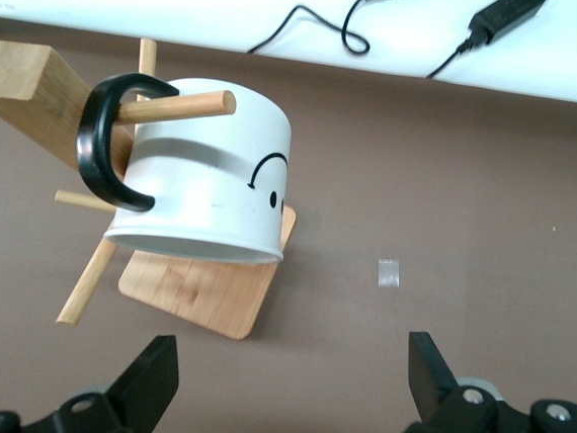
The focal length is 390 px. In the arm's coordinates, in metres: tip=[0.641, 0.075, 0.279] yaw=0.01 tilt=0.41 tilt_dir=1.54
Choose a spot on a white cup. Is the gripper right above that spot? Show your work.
White cup: pixel (214, 170)
Going straight down, the gripper lands at: (308, 333)
Error right in the picture: about -0.039 m
Error up in the picture: about 0.079 m
Picture right, in the arm's axes = (cos(yaw), sin(yaw)) = (cos(0.01), sin(0.01)) = (1.000, 0.010)
Picture up, in the arm's axes = (-sin(yaw), cos(yaw)) = (-0.010, 1.000)
Move = error right * picture right + error up * picture up = -0.039 * (1.000, 0.010) + 0.079 * (-0.010, 1.000) = (-0.040, 0.079) m
Goal = tip + move = (0.641, 0.075) + (-0.040, 0.079) = (0.601, 0.154) m
Distance to move = sqrt((-0.040)^2 + 0.079^2) = 0.089 m
Lined up (within 0.02 m)? 0.089 >= 0.02, so no
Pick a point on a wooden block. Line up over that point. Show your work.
Wooden block: pixel (219, 296)
Going straight down, the gripper lands at: (308, 333)
Error right in the picture: about -0.099 m
Error up in the picture: about 0.040 m
Picture right, in the arm's axes = (cos(yaw), sin(yaw)) = (cos(0.01), sin(0.01)) = (1.000, 0.010)
Picture up, in the arm's axes = (-sin(yaw), cos(yaw)) = (-0.010, 1.000)
Move = error right * picture right + error up * picture up = -0.099 * (1.000, 0.010) + 0.040 * (-0.010, 1.000) = (-0.099, 0.039) m
Goal = tip + move = (0.641, 0.075) + (-0.099, 0.039) = (0.542, 0.114) m
Distance to move = sqrt((-0.099)^2 + 0.039^2) = 0.106 m
Lined up already (within 0.02 m)? 0.106 >= 0.02, so no
